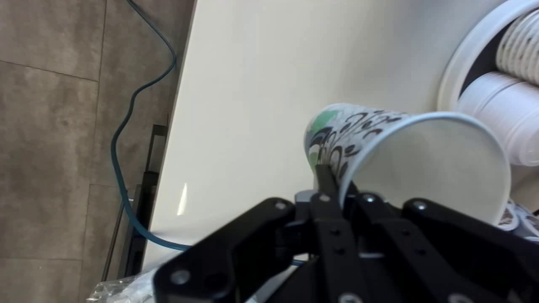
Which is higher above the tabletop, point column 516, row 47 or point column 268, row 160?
The one that's higher is point column 516, row 47.

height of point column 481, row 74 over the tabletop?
Point column 481, row 74 is 1.6 cm above the tabletop.

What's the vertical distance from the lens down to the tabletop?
The lens's height over the tabletop is 35.2 cm.

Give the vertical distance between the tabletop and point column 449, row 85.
Relative to the tabletop, the height of point column 449, row 85 is 1.8 cm.

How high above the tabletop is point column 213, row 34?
Relative to the tabletop, the height of point column 213, row 34 is 0.0 cm.

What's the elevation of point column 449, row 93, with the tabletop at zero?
Measured up from the tabletop, point column 449, row 93 is at 2.2 cm.

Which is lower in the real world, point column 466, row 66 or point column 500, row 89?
The one that's lower is point column 466, row 66.

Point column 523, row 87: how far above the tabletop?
Measured up from the tabletop, point column 523, row 87 is at 6.8 cm.

